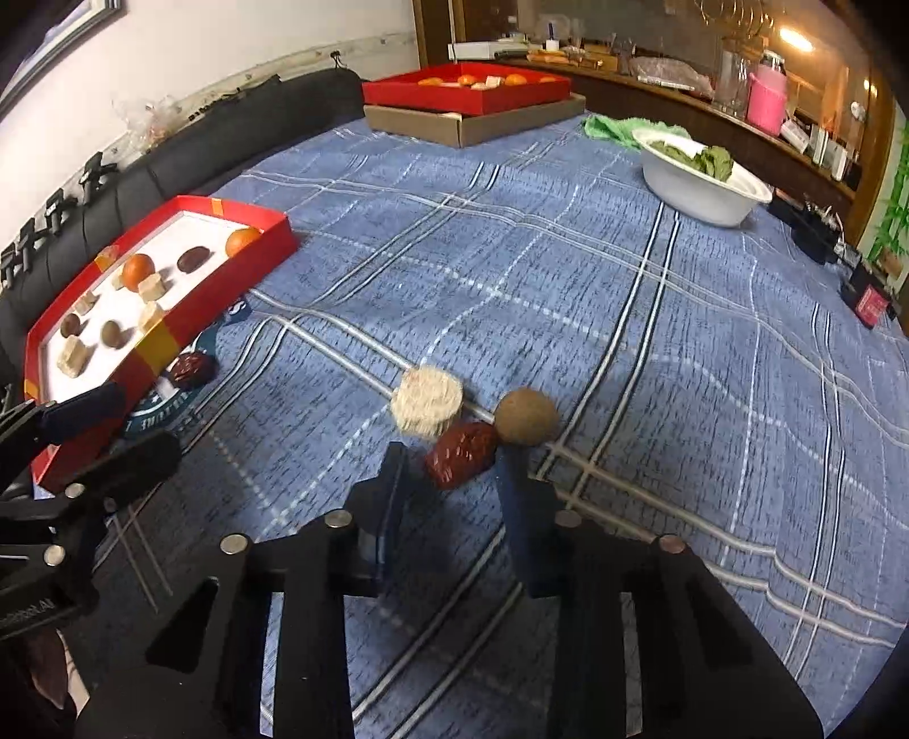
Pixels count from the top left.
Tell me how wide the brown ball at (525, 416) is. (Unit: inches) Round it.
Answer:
approx. 1 inch
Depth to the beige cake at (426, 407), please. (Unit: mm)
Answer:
approx. 128 millimeters
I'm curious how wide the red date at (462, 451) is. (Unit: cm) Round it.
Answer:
approx. 2 centimeters
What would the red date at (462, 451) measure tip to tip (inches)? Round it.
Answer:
approx. 1 inch
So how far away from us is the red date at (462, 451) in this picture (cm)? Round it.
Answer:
approx. 12 centimeters
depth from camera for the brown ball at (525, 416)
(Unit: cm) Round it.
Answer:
approx. 12 centimeters
